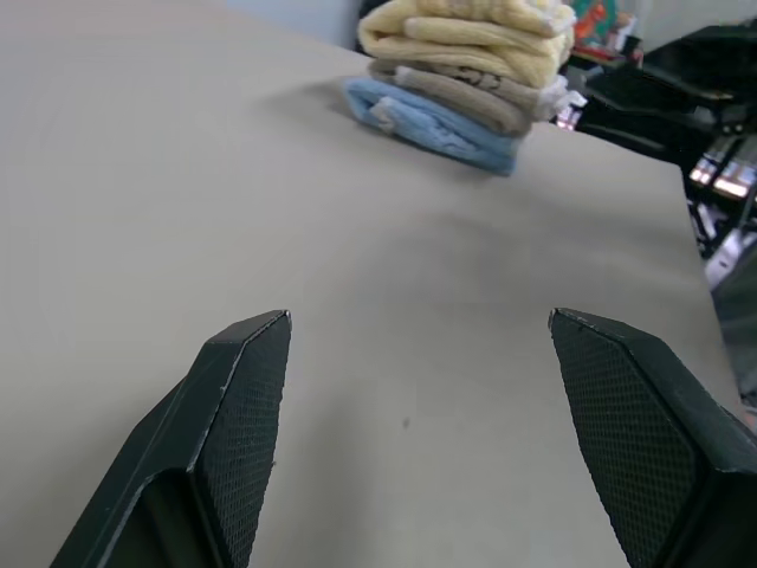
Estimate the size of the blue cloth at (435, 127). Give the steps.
Actual size ≈ 16.5 cm
Edge pixels: (344, 92), (514, 157)
Apparent size = sqrt((514 - 344)^2 + (157 - 92)^2) = 182 px
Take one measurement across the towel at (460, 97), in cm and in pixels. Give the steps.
Actual size ≈ 15.3 cm
Edge pixels: (374, 60), (529, 128)
Apparent size = sqrt((529 - 374)^2 + (128 - 60)^2) = 169 px
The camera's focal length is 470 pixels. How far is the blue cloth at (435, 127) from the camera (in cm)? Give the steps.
Distance from the camera = focal length * actual size / apparent size = 470 * 16.5 / 182 = 42.6 cm
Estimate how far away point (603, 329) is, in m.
0.08
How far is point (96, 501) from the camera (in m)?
0.06
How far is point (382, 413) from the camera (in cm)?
15.7
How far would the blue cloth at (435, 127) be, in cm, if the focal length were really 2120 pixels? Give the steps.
Distance from the camera = focal length * actual size / apparent size = 2120 * 16.5 / 182 = 192.2 cm
